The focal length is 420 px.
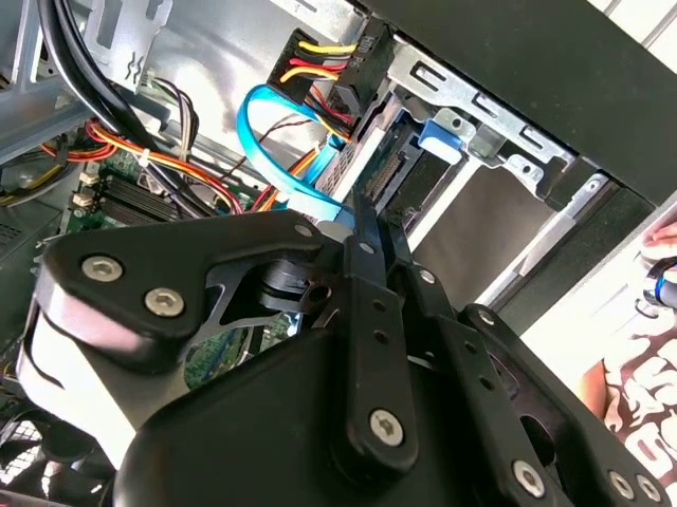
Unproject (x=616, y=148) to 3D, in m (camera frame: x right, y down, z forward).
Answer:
(0.100, -0.037, 0.148)

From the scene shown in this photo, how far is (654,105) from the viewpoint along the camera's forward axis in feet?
0.46

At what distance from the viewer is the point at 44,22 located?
6.30 inches

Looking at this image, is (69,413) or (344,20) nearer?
(69,413)

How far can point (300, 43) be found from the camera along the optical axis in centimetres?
15.0

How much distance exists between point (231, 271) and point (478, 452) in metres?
0.06

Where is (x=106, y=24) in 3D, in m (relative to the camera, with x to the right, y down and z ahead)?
(-0.126, -0.124, 0.226)

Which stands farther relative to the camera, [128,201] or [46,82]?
[128,201]

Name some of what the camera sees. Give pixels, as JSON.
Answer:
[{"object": "blue flat cable", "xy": [245, 134]}]

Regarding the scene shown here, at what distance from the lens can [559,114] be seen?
5.58 inches

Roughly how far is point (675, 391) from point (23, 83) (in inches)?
30.66

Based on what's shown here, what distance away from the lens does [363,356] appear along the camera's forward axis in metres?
0.07

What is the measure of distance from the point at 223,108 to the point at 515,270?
236 millimetres

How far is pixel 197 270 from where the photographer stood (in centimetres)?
8.1

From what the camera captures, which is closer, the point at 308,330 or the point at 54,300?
the point at 54,300

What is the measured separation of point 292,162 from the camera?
332 millimetres

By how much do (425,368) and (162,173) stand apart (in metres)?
0.21

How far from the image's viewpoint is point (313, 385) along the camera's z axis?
0.07 metres
